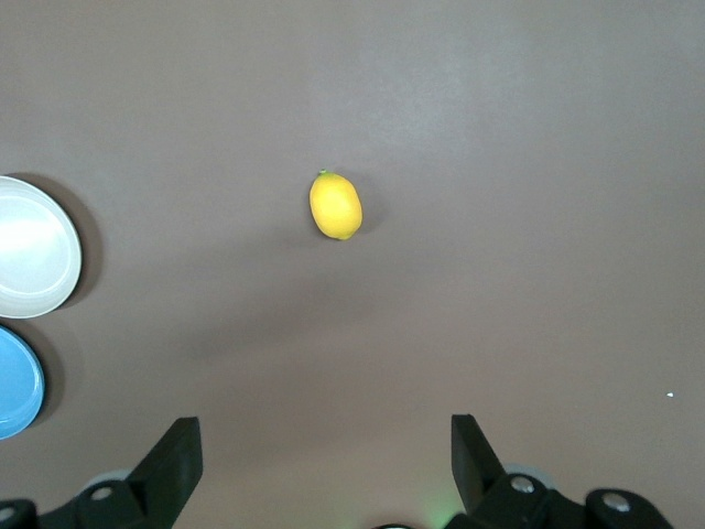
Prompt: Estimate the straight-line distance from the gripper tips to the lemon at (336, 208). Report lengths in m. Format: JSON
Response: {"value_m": 0.383}

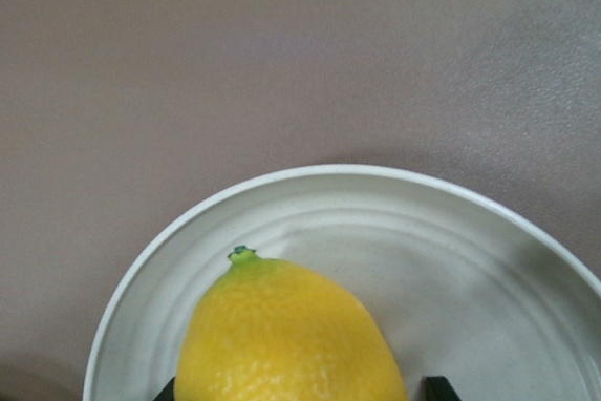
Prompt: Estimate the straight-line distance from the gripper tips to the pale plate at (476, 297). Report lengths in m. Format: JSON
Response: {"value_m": 0.074}

